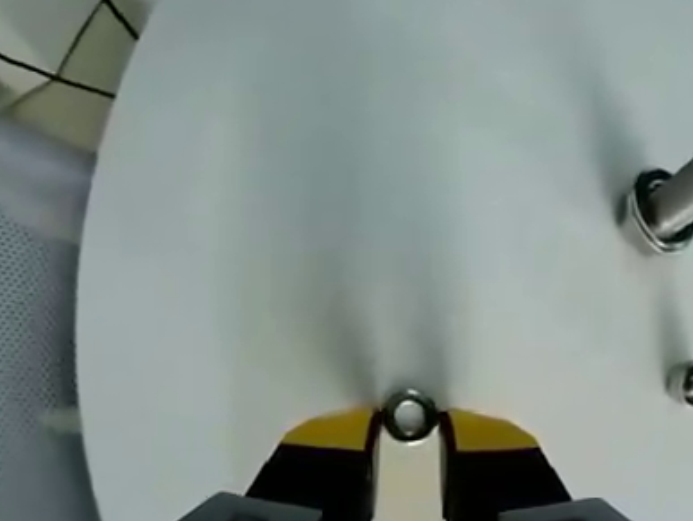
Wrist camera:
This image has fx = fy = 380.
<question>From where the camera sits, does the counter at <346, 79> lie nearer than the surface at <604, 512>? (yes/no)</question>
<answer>no</answer>
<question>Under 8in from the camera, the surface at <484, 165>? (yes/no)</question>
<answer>yes</answer>
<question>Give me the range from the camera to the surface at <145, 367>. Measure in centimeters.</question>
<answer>approximately 14.2cm</answer>
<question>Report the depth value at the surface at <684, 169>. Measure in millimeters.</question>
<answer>approximately 90mm</answer>
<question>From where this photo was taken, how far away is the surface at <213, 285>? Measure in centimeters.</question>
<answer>approximately 14.7cm</answer>
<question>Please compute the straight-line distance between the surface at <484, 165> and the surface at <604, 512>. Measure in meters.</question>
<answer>approximately 0.131m</answer>
